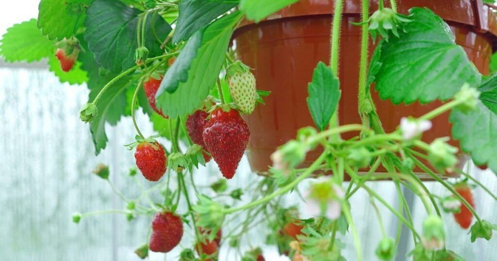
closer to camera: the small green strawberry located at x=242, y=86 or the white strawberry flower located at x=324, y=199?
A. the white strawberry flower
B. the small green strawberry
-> A
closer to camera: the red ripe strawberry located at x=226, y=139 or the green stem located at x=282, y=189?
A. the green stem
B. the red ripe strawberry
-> A
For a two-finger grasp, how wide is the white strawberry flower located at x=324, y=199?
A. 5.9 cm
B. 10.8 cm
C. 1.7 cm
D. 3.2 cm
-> C
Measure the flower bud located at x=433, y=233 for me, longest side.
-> 1.5 cm.
